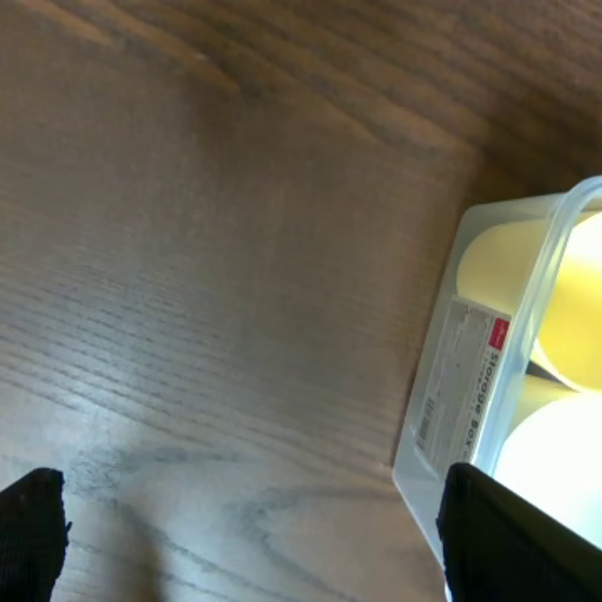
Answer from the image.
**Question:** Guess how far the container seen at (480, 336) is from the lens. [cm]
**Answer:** 23.2 centimeters

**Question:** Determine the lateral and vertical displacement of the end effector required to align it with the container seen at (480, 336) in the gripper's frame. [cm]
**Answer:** 10.3 centimeters right, 4.3 centimeters down

